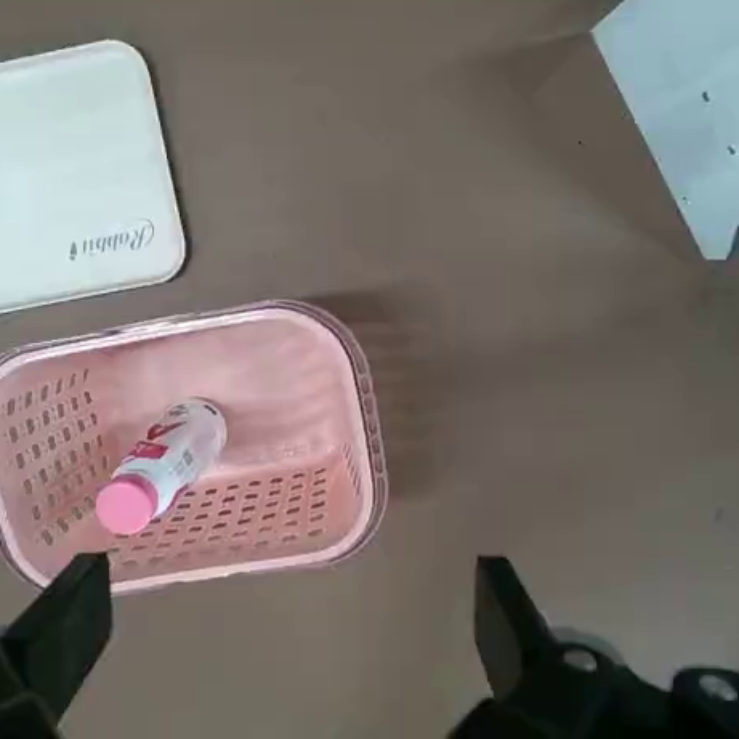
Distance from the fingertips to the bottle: 36.1 centimetres.
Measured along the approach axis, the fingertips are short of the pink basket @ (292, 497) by 39.3 centimetres.
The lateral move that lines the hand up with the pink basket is 3.2 centimetres left.
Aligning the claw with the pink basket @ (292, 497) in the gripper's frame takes 3.2 centimetres left and 12.2 centimetres down.
